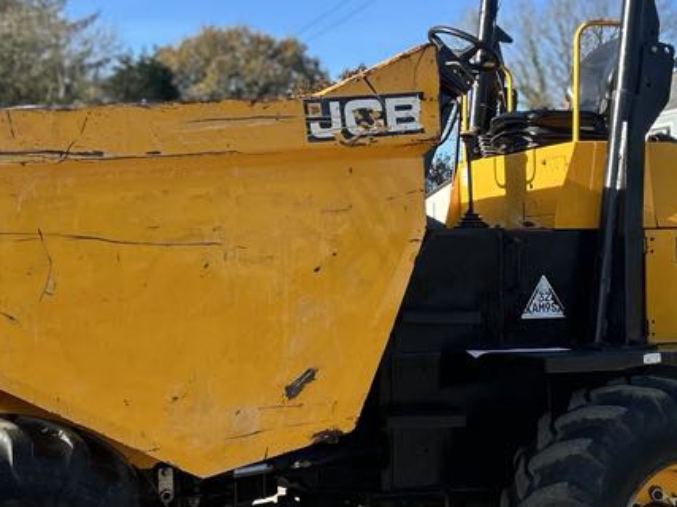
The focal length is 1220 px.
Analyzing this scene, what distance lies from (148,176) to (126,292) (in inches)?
14.5

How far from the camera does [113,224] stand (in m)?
3.79

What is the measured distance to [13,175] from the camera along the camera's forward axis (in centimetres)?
370

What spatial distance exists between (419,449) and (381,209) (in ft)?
3.75

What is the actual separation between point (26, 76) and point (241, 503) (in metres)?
30.3

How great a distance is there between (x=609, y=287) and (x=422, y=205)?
115cm

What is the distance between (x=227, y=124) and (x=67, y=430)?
1.08 m

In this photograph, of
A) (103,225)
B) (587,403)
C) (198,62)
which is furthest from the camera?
(198,62)

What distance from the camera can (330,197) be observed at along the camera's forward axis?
4.08m

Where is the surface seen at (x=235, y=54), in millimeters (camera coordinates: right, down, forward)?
(-4075, -7892, 48491)

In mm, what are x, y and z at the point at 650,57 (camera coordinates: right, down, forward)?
(1285, -805, 4970)

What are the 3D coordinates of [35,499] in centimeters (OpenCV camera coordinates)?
(-89, 72, 359)

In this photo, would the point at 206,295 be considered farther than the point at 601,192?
No

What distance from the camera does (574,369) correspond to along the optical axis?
4.69 meters

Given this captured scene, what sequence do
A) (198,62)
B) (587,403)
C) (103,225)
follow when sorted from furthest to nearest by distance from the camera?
1. (198,62)
2. (587,403)
3. (103,225)

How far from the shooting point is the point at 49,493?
3.60m

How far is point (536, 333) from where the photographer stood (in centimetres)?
499

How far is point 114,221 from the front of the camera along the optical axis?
379cm

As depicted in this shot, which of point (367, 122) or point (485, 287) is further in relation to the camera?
point (485, 287)

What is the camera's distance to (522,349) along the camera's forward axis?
490 cm

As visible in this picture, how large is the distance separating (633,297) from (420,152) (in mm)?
1315

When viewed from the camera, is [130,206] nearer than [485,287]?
Yes

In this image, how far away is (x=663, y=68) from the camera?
4983 millimetres
